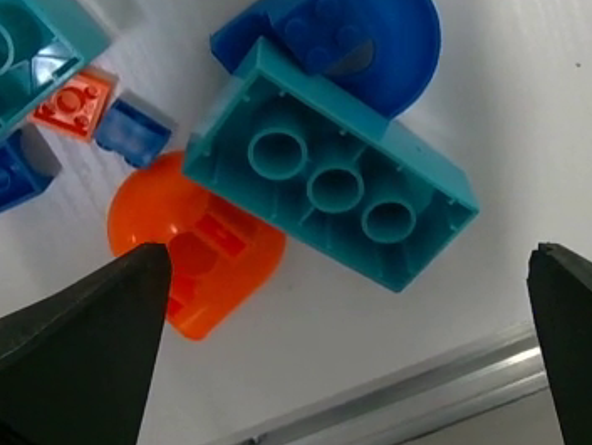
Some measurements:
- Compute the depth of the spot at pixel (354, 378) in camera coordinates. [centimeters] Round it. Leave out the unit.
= 20
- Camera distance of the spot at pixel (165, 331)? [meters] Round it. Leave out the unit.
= 0.20
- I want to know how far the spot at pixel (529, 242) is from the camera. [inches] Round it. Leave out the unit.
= 7
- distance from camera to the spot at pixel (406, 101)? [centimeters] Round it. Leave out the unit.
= 16
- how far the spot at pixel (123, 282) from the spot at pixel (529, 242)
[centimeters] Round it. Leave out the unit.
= 11
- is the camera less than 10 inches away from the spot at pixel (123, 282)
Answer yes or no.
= yes
